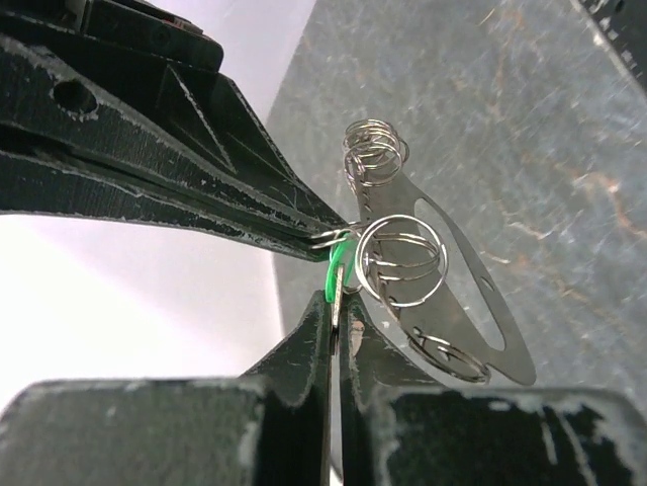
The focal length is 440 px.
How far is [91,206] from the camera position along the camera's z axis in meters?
0.12

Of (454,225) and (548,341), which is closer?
(548,341)

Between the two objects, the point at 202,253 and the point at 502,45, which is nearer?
the point at 502,45

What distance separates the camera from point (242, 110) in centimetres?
15.6

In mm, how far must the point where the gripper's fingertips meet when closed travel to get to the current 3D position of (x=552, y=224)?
252

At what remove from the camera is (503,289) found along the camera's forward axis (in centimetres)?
36.9

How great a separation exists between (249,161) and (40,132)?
0.189 feet

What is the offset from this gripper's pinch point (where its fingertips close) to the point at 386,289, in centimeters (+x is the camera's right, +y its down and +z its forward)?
(1.6, -0.4, -0.8)

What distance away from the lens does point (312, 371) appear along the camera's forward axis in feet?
0.27

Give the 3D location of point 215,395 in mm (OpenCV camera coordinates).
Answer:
(-8, 12, 34)

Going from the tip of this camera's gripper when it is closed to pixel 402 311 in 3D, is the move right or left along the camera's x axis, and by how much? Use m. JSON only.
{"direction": "right", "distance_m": 0.021}

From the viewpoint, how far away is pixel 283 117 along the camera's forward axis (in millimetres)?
911

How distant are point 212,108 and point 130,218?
0.179 feet

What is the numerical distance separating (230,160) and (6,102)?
0.181ft

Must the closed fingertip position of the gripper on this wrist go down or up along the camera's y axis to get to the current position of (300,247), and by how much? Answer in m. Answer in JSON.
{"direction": "up", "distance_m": 0.018}

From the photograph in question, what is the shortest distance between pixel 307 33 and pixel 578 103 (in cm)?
61.8

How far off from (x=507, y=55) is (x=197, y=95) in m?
0.32

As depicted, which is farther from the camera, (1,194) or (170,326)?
(170,326)

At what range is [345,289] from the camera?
0.14 metres

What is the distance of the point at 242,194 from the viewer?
12.3 centimetres

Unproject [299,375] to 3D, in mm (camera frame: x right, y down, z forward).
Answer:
(-4, 24, 81)

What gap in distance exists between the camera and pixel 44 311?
751mm

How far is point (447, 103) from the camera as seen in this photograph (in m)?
0.45

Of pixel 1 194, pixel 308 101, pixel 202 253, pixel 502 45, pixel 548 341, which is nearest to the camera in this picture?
pixel 1 194

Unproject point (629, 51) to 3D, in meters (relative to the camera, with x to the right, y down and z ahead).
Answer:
(0.205, -0.129, 0.282)

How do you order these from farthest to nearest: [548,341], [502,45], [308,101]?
[308,101] > [502,45] > [548,341]

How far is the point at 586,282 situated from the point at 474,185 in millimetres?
141
